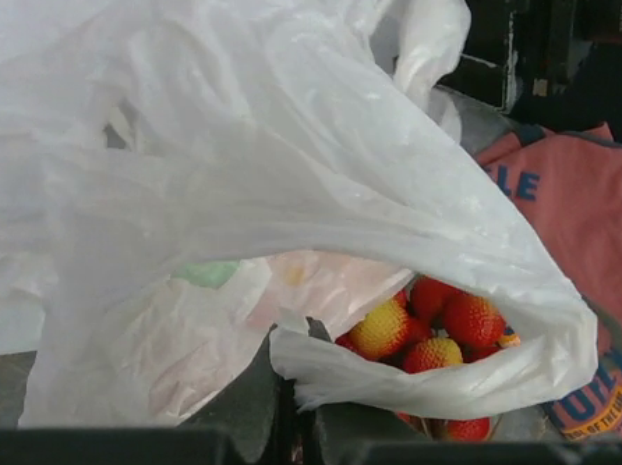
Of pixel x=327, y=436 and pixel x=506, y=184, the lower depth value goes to pixel x=327, y=436.
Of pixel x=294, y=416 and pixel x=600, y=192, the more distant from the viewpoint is pixel x=600, y=192.
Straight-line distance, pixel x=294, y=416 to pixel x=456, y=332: 26 centimetres.
